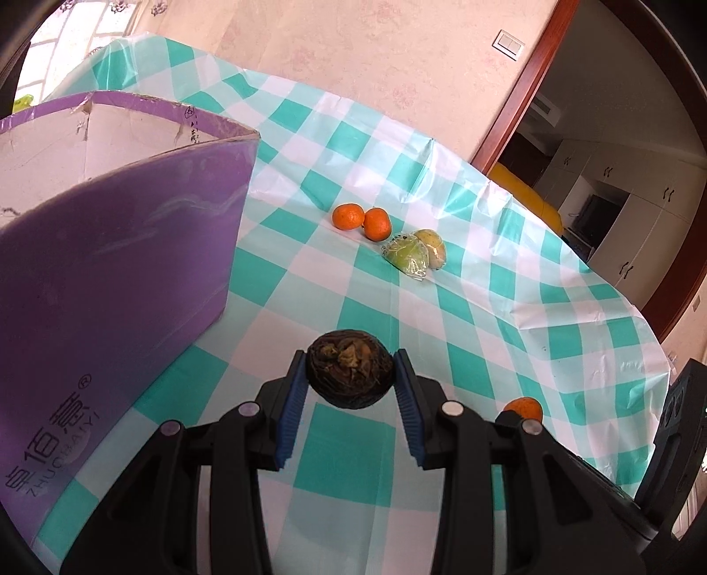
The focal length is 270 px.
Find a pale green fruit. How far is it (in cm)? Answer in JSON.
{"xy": [406, 252], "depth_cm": 32.7}
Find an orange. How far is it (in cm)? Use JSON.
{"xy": [376, 224], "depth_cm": 35.2}
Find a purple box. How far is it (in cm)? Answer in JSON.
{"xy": [150, 224], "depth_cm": 6.6}
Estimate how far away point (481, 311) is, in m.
0.360
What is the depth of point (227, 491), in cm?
4.6
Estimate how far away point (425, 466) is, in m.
0.066
